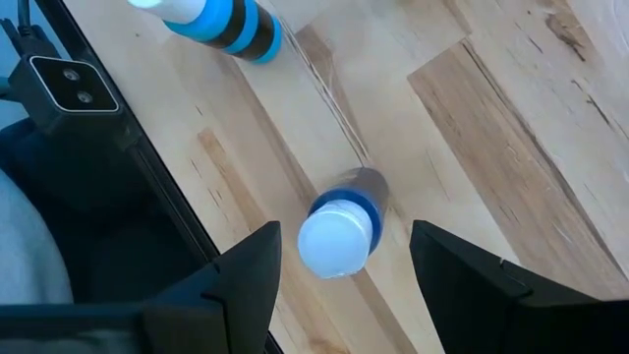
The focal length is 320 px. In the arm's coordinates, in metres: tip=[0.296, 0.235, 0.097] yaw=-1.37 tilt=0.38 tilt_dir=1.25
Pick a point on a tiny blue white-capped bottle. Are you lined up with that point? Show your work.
Tiny blue white-capped bottle: at (342, 234)
Spot straight below the gripper: (354, 226)
Error right in the picture ≈ -0.004 m
Error up in the picture ≈ -0.003 m
Picture right, in the arm's axes = (cos(yaw), sin(yaw)) = (cos(-1.37), sin(-1.37)) = (0.199, -0.980)
Picture up, in the arm's axes = (-sin(yaw), cos(yaw)) = (0.980, 0.199)
Move = error right × picture right + error up × picture up = -0.004 × (0.199, -0.980) + (-0.003) × (0.980, 0.199) = (-0.004, 0.003) m
Target = tip + move = (0.296, 0.235) + (-0.004, 0.003) = (0.292, 0.238) m
Length of the move = √((-0.004)² + 0.003²) = 0.005 m
Lined up (within 0.02 m)? 0.005 < 0.02, so yes
